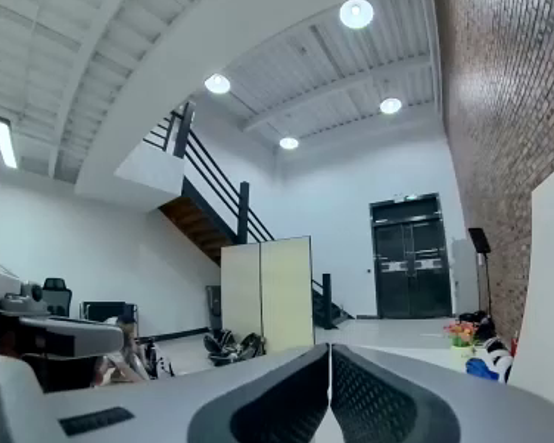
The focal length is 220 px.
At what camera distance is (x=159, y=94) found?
65.28 inches

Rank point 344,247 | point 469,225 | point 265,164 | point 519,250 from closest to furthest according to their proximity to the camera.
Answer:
1. point 519,250
2. point 469,225
3. point 344,247
4. point 265,164

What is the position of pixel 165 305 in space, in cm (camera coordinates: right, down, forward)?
(-230.8, 163.4, 430.5)

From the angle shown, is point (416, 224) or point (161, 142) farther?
point (416, 224)

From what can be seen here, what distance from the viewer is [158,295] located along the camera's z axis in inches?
167.05

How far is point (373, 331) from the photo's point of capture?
4000mm

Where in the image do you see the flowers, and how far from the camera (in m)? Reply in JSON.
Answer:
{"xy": [463, 334], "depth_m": 0.681}

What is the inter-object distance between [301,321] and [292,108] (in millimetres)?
5312

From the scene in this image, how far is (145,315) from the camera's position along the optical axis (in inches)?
154.78

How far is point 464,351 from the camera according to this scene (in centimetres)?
65.8

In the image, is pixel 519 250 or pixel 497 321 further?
pixel 497 321

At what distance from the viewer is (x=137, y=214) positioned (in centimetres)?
424.2

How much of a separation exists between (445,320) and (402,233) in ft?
8.16

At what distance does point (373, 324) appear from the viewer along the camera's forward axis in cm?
462.3

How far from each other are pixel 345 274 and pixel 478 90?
5.18 m

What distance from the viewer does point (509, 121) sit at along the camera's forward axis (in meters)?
1.31

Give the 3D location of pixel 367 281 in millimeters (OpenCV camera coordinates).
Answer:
(2387, 1628, 5469)

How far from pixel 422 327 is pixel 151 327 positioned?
5503 mm
